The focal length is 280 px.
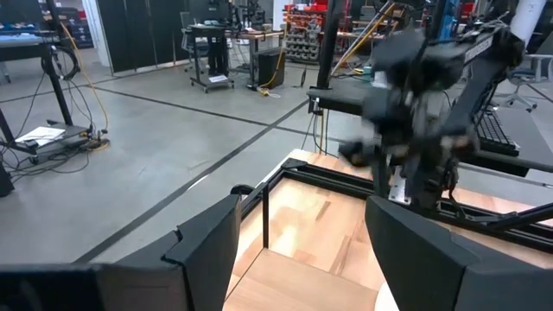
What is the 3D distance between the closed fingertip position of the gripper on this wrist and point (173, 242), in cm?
5.6

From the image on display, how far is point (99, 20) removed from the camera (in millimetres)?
4362

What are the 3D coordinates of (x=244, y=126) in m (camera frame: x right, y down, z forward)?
(-0.391, -0.363, 3.229)

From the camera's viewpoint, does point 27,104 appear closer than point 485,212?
No

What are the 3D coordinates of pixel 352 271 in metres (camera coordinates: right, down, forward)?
(0.133, 0.205, 0.501)

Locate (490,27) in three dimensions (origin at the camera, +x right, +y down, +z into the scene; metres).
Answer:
(0.350, -0.216, 0.457)

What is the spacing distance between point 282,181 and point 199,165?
1.858m

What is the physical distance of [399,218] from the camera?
0.269ft

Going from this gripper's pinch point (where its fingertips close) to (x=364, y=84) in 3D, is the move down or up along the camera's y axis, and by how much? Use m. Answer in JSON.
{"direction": "up", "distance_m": 0.324}

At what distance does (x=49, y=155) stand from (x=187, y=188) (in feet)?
4.619

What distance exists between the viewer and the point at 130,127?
3.144 meters

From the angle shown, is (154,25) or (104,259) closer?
(104,259)

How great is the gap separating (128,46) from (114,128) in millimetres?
2347

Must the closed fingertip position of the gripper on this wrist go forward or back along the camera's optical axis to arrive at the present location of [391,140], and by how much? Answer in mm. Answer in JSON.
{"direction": "forward", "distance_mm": 281}

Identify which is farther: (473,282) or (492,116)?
(492,116)

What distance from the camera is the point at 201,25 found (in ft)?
13.350

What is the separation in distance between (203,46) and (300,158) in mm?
4242

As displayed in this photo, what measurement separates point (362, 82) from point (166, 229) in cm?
146.0

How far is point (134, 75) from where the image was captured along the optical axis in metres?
5.055

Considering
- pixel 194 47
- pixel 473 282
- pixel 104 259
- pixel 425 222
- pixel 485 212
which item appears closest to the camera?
pixel 473 282

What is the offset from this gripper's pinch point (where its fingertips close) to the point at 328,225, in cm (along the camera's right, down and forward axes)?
(9.9, 12.8, 50.4)

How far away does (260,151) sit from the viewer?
2.719 meters

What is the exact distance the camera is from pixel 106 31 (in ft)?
14.615

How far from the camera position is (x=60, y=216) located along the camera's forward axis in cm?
187.0

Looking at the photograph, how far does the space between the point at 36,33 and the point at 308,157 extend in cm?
280.8

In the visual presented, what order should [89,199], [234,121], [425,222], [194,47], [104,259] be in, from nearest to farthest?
1. [425,222]
2. [104,259]
3. [89,199]
4. [234,121]
5. [194,47]

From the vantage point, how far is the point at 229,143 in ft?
9.360
